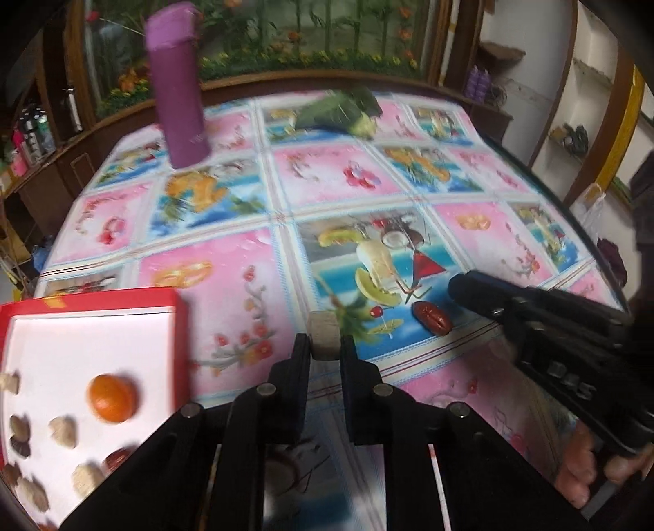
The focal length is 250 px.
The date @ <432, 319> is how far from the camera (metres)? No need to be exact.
roughly 0.16 metres
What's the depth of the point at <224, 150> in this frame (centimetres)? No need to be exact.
roughly 30 centimetres
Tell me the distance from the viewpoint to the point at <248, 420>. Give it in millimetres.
roughly 63 millimetres
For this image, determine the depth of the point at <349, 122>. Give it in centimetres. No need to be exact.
roughly 32 centimetres
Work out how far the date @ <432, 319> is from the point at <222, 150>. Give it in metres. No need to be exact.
roughly 0.33 metres
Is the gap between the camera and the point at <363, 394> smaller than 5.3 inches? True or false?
true
